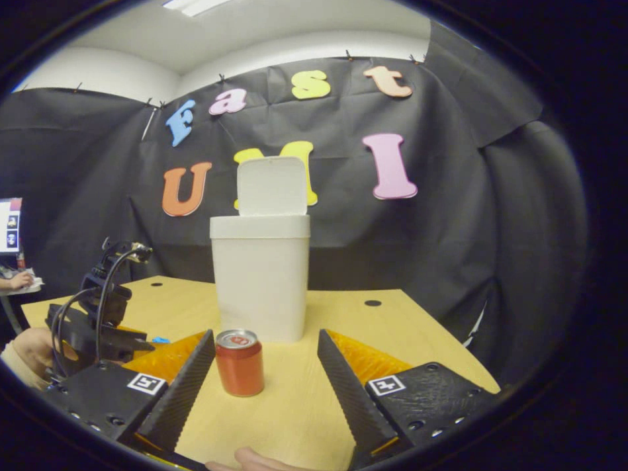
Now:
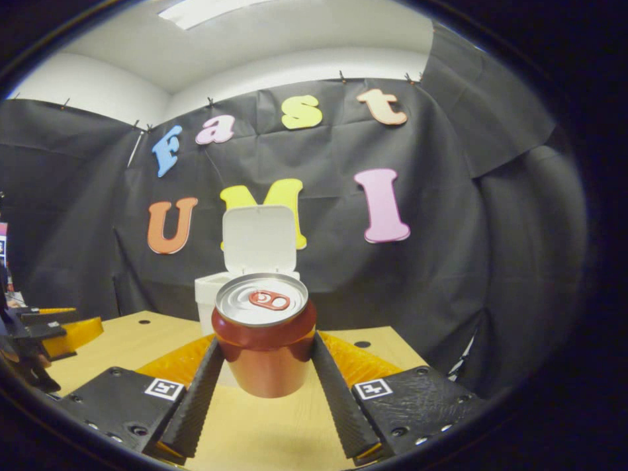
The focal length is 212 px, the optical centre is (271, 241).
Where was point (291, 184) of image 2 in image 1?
[302, 146]
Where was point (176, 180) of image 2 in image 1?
[190, 148]
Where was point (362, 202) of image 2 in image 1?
[371, 162]
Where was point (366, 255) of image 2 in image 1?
[376, 211]
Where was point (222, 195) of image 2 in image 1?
[236, 157]
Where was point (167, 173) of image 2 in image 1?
[181, 143]
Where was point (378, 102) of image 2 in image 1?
[383, 77]
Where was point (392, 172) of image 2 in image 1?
[398, 137]
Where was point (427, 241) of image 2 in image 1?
[434, 202]
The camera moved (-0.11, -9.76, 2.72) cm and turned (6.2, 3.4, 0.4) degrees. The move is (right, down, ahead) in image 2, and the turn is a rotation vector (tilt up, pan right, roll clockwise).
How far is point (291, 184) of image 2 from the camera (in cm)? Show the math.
Match in image 1: (302, 146)
Lens distortion: too large to triangulate
Depth by eye ≈ 79.8 cm
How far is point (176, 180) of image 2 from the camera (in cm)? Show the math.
Match in image 1: (190, 148)
Lens distortion: too large to triangulate
Depth by eye ≈ 98.1 cm
